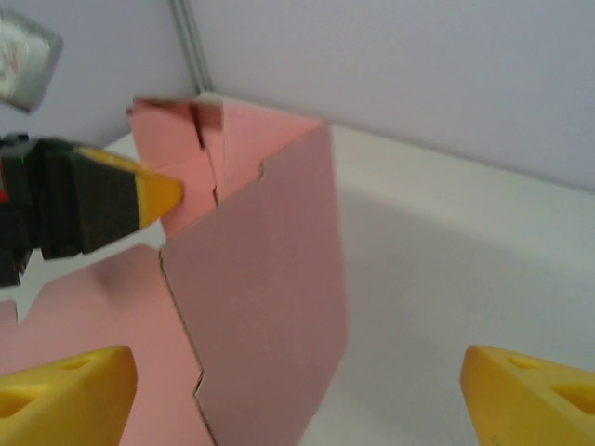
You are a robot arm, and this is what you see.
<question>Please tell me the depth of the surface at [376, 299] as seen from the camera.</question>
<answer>approximately 0.418 metres</answer>
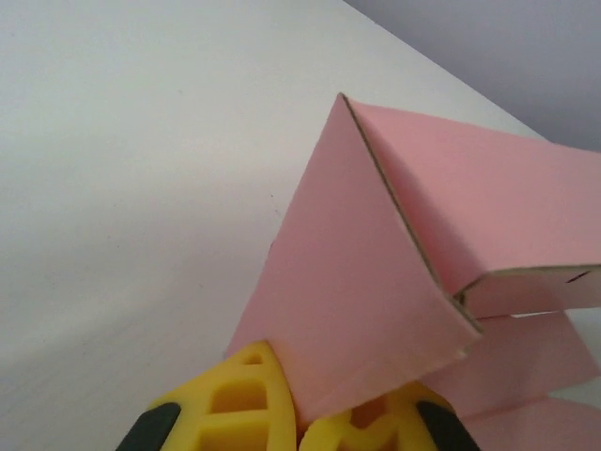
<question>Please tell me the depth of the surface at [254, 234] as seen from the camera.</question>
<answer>approximately 0.174 metres</answer>
